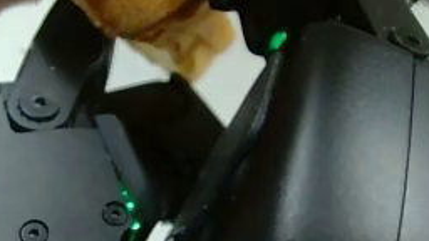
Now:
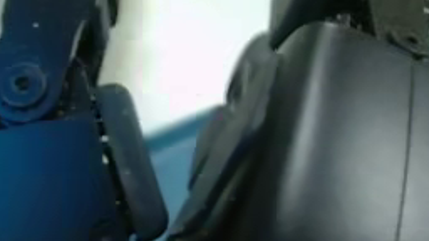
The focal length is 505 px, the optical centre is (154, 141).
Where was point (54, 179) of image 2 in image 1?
moved
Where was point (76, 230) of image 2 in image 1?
moved
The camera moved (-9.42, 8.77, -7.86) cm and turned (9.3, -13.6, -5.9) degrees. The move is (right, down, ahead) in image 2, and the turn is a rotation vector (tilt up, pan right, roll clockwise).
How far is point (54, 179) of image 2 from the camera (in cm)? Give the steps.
Same point in image 1: it moved, so can't triangulate
Estimated depth ≈ 7.4 cm
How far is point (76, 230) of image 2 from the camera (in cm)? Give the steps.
Same point in image 1: it moved, so can't triangulate
Estimated depth ≈ 7.3 cm
